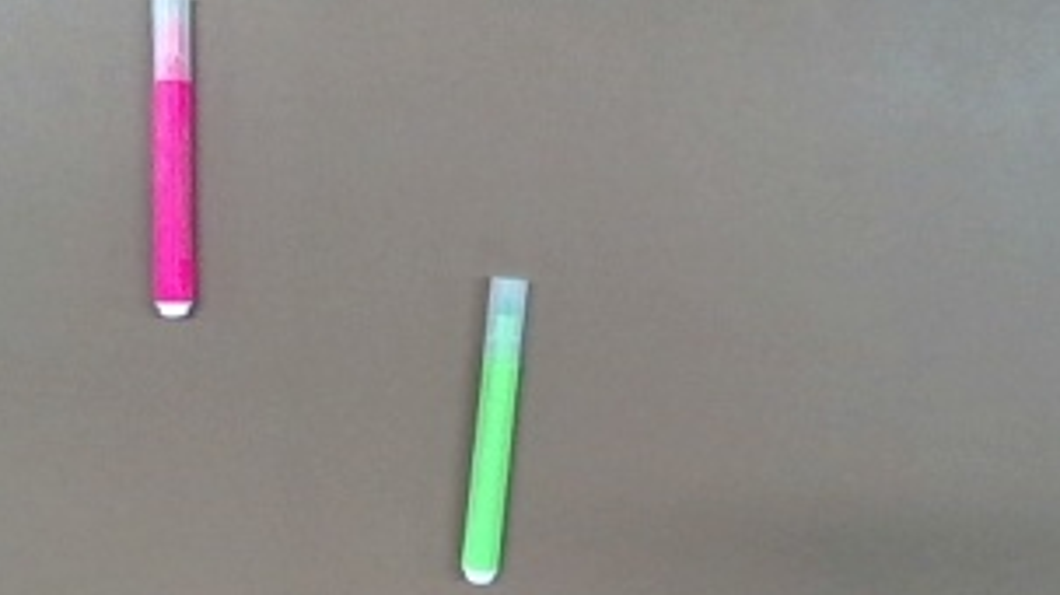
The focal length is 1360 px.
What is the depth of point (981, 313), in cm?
58.3
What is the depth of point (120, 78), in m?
0.57
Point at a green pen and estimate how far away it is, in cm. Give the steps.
Pixel: (505, 295)
Opposite edges: (478, 583), (511, 277)
Span in pixels = √((511 − 478)² + (583 − 277)²) = 308 px
True span ≈ 13.3 cm
Distance from the camera = focal length × true span ÷ span in pixels = 1360 × 13.3 ÷ 308 = 58.7 cm
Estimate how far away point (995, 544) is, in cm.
59.6
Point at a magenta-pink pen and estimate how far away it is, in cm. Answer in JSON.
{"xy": [173, 8], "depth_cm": 55.6}
